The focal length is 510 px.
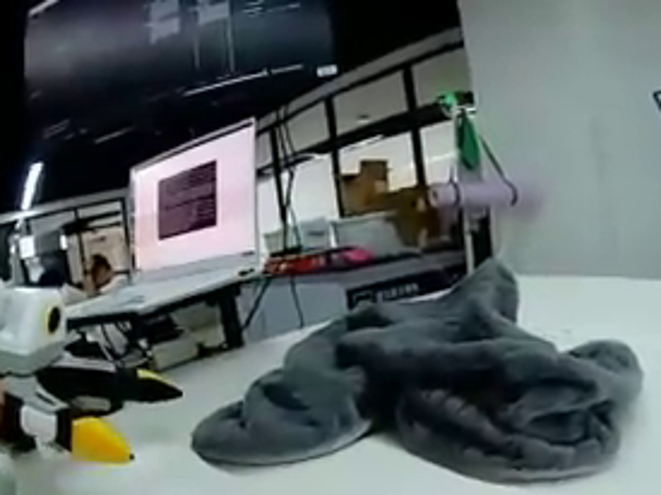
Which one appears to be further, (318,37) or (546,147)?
(546,147)

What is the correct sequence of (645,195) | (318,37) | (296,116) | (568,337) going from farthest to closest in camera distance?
1. (296,116)
2. (645,195)
3. (318,37)
4. (568,337)

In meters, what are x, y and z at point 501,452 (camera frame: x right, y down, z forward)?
(0.109, 0.129, 0.291)

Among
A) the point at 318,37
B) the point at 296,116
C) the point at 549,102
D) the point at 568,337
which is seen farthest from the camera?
the point at 296,116

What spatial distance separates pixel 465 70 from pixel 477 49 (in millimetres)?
635

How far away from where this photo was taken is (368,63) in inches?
169.16

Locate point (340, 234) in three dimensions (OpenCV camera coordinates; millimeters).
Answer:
(55, -78, 2997)

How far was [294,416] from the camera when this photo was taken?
1.259 feet

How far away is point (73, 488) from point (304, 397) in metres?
0.227

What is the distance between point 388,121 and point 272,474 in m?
4.122

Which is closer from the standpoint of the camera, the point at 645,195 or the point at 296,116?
the point at 645,195

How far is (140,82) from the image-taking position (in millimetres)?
832

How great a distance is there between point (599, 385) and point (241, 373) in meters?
0.504

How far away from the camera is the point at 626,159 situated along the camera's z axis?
2.374 meters

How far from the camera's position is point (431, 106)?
3.883m

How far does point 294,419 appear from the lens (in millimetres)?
382

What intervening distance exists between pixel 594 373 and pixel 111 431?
1.140ft

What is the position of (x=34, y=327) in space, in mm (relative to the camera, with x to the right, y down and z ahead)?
(-242, 49, 361)

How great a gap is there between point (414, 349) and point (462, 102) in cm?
340.8

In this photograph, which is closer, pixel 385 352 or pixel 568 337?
pixel 385 352

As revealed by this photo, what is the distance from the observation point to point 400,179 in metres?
4.173

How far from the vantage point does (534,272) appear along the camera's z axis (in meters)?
2.825

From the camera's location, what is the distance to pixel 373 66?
14.013ft
